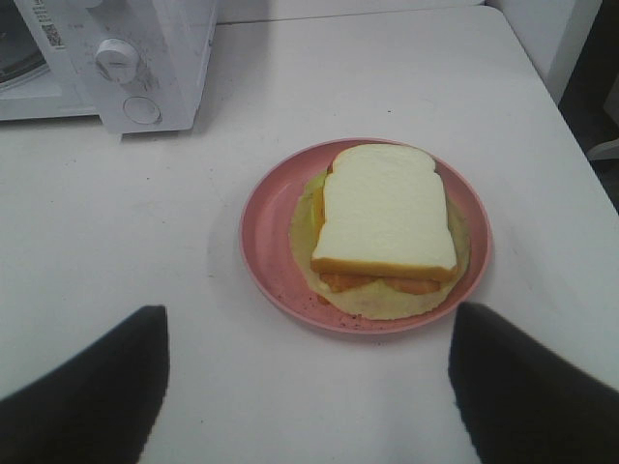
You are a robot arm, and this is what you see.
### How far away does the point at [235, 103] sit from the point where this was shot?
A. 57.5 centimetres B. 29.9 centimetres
A

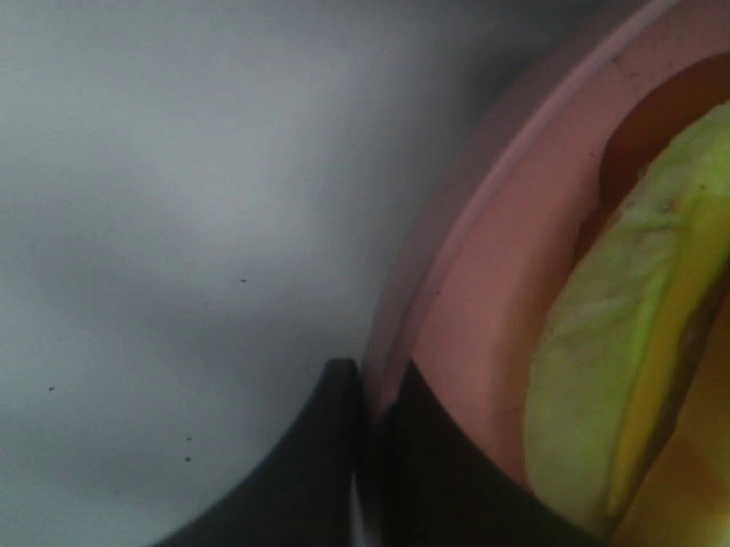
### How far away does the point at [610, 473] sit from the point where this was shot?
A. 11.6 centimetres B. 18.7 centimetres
A

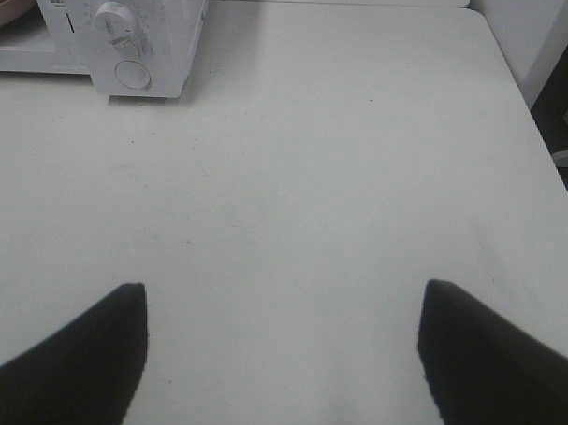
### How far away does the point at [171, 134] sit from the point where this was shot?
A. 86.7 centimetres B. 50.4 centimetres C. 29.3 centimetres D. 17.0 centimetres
B

